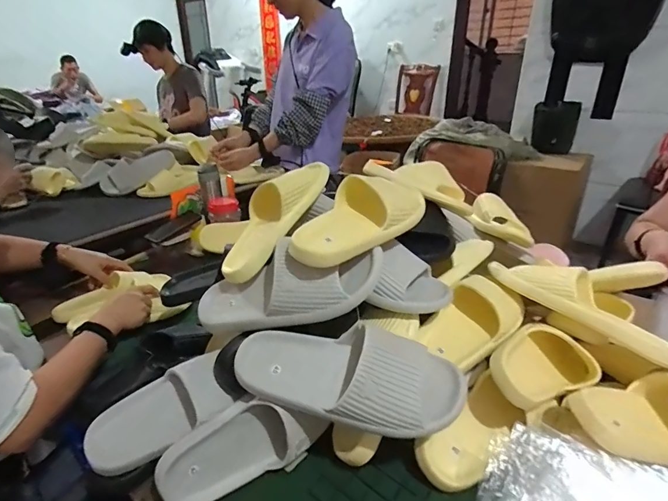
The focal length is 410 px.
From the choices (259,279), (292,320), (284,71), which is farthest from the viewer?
(284,71)

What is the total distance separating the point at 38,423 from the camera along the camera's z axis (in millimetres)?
538

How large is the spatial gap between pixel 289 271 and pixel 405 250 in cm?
18.2

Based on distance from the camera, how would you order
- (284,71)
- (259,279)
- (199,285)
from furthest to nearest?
(284,71), (199,285), (259,279)

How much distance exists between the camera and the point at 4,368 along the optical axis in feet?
1.688

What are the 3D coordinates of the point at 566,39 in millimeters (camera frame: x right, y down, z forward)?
(1043, -959, 1970)

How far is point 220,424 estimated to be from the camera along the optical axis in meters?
0.508

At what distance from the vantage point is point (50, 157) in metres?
1.418

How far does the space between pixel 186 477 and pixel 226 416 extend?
82 millimetres

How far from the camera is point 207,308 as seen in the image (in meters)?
0.602

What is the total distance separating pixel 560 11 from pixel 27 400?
2343 mm

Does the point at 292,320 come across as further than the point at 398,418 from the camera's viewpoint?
Yes

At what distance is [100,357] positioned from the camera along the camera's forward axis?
2.181 ft

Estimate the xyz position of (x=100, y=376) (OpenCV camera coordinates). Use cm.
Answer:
(-40.1, 21.6, 66.1)

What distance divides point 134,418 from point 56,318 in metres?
0.413

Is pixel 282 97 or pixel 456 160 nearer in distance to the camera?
pixel 282 97

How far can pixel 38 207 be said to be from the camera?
1.158 meters

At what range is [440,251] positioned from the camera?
0.663 m

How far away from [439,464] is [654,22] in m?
2.135

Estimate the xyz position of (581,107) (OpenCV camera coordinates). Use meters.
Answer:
(1.164, -0.678, 2.070)

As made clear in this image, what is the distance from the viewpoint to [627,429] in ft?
1.712

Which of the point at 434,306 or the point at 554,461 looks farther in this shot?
the point at 434,306

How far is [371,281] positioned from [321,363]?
12.3 cm
